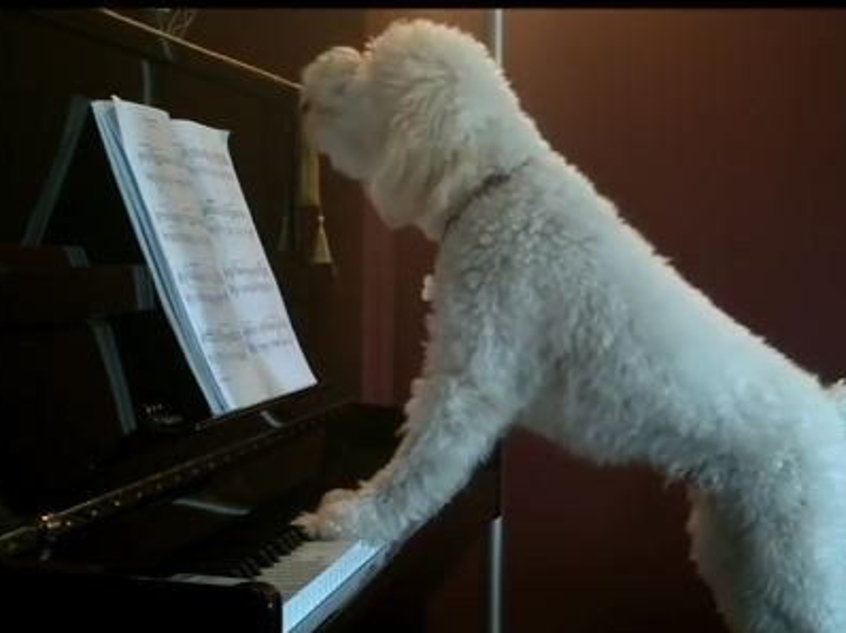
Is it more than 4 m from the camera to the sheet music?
no
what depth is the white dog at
1.63 m
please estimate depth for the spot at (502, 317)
1.62 m
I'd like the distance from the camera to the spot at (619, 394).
1.63 m
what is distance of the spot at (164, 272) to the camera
1.54 m
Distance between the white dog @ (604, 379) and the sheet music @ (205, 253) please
0.44 m
